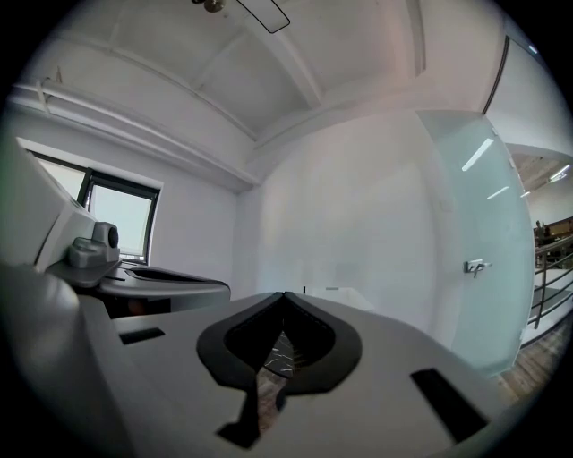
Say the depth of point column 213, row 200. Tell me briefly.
Point column 213, row 200 lies at roughly 68.6 in from the camera.
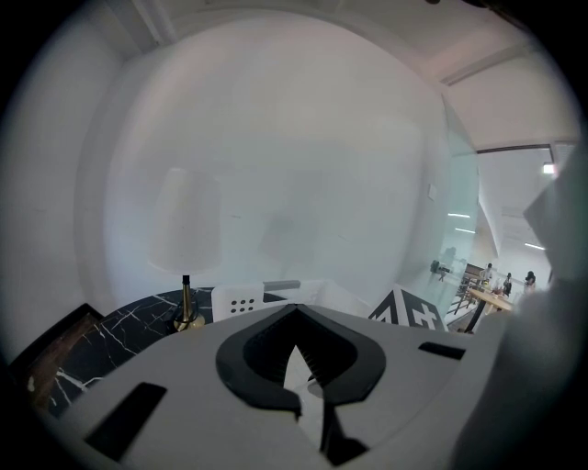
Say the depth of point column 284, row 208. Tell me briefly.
Point column 284, row 208 lies at roughly 20.8 in from the camera.
